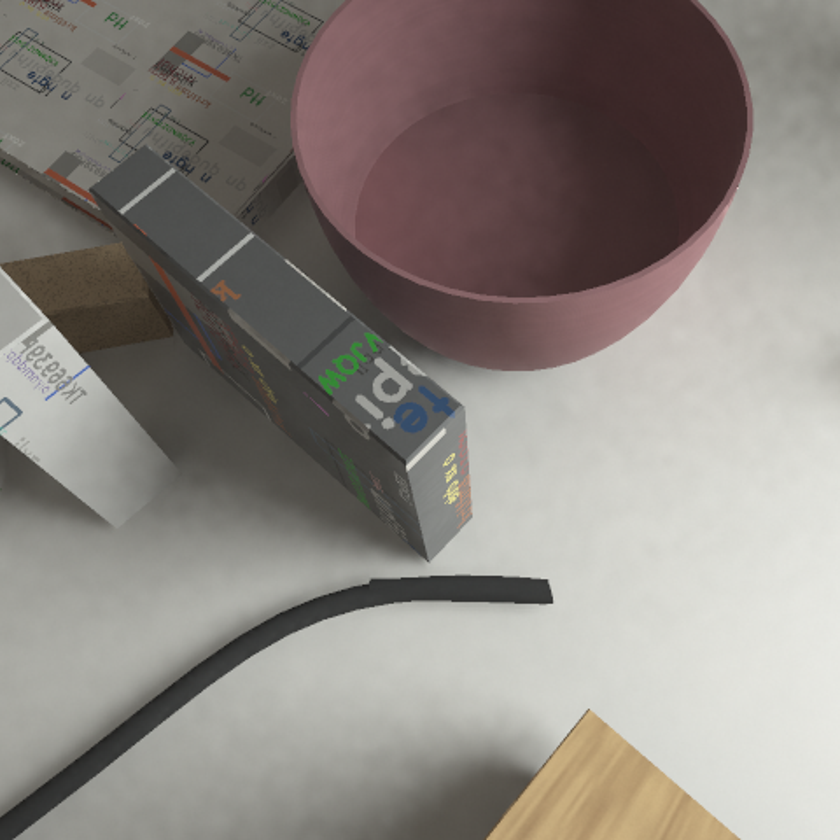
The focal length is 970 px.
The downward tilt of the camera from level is 66°.
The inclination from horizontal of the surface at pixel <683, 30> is 87°.
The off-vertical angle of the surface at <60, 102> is 90°.
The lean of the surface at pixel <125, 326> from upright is 0°.
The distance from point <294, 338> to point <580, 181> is 15 centimeters.
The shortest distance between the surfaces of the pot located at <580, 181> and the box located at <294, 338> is 2 centimeters.
